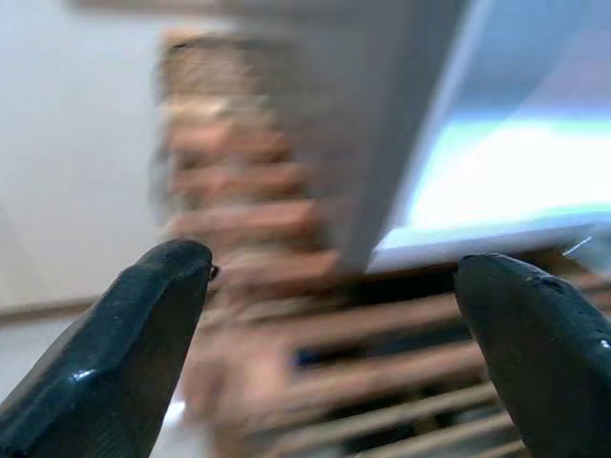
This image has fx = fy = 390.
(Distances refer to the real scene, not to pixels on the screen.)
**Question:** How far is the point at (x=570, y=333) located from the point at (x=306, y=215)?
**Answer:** 208 mm

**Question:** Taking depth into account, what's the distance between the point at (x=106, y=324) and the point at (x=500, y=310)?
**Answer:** 77 mm

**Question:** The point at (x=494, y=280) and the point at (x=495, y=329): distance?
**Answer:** 11 mm

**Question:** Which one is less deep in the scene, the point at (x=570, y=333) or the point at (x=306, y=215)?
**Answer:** the point at (x=570, y=333)

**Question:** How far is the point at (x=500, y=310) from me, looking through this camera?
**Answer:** 82 mm

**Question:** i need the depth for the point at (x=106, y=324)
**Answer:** 61 mm

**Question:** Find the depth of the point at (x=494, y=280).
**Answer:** 85 mm

